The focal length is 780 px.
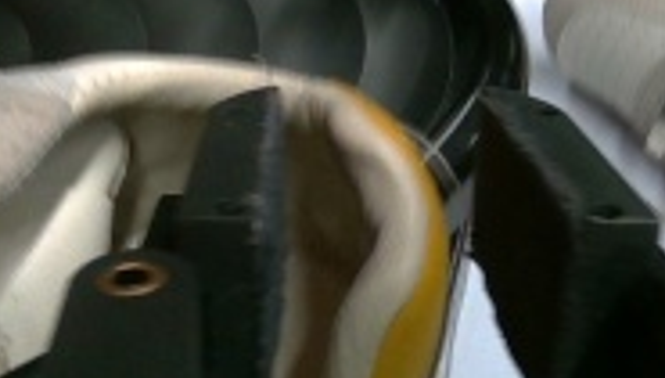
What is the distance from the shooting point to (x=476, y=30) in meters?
0.206

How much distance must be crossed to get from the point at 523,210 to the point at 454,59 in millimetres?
123

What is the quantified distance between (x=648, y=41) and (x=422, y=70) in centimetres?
9.5

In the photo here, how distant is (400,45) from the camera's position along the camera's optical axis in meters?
0.209

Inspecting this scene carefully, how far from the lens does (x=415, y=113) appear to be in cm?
19.7

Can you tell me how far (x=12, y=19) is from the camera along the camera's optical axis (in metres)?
0.193

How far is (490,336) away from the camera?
0.881 ft

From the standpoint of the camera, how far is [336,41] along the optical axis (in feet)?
0.677

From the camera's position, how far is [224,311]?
74 mm

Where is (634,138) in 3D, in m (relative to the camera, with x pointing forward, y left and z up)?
(0.297, -0.114, 0.019)

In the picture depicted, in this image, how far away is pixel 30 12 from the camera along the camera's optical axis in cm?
19.5

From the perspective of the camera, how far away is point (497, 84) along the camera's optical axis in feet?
0.642

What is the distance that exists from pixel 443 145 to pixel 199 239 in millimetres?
121

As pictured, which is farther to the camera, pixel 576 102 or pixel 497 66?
pixel 576 102

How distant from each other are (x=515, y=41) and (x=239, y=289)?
0.490 feet

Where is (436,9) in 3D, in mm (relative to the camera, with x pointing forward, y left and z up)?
(215, -29, 50)

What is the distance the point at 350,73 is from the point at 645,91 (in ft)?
0.386

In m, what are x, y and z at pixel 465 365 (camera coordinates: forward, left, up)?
(0.265, -0.043, -0.057)

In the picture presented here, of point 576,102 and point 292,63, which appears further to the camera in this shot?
point 576,102
